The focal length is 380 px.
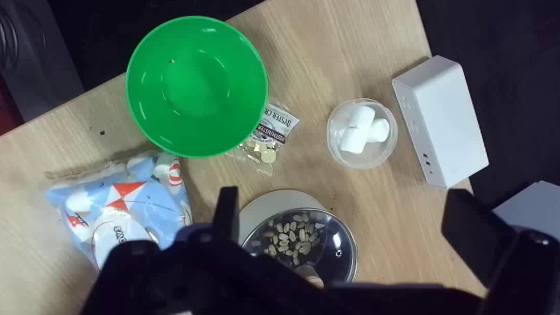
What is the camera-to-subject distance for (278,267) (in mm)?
94

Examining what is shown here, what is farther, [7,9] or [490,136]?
[490,136]

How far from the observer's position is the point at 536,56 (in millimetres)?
1528

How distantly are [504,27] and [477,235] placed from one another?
1621 mm

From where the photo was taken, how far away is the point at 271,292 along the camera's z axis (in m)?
0.084

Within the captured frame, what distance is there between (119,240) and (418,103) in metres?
0.423

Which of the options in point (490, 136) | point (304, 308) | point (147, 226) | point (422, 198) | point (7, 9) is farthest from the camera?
point (490, 136)

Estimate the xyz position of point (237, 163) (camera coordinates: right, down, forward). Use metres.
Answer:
(-0.061, 0.008, 0.530)

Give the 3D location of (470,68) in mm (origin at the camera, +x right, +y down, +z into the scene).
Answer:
(729, -340, 1458)

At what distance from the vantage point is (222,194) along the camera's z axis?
14.3 cm

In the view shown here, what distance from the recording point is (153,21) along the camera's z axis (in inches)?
41.90

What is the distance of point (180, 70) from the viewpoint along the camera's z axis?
47.2cm

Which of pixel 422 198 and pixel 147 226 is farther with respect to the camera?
pixel 422 198

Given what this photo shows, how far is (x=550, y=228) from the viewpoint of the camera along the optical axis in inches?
55.79

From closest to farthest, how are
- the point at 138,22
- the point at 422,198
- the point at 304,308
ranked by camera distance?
the point at 304,308, the point at 422,198, the point at 138,22

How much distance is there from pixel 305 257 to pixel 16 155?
16.36 inches

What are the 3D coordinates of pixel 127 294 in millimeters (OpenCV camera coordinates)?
(-36, 32, 89)

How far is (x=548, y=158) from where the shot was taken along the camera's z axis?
1.685 m

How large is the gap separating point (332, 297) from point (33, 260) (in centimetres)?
53.2

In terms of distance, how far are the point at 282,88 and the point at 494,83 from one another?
131.3 centimetres

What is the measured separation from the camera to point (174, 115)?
48.0 centimetres

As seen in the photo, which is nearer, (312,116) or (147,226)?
(147,226)

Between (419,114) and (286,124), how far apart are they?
0.619 feet
